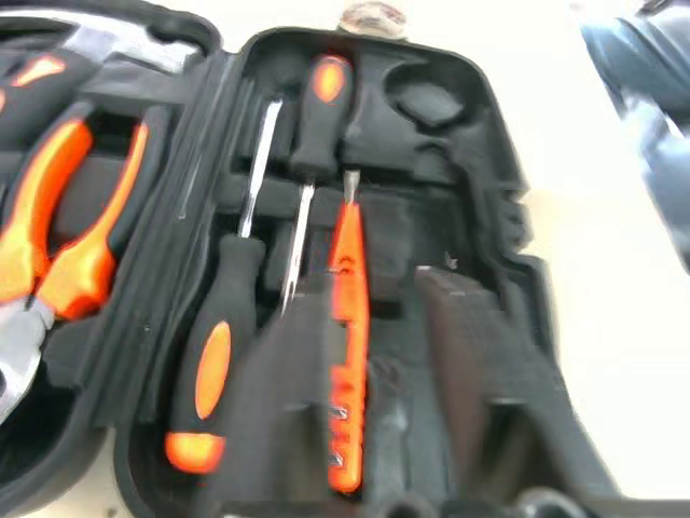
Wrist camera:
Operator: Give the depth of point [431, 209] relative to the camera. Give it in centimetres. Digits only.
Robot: 20.2
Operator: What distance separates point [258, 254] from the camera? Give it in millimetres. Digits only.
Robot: 163
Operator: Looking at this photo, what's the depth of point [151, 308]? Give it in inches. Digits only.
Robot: 5.6
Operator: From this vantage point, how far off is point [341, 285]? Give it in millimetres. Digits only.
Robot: 158
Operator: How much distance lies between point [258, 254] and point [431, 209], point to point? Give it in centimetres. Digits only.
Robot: 8.6
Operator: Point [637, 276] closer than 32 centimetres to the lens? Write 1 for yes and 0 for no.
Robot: 1
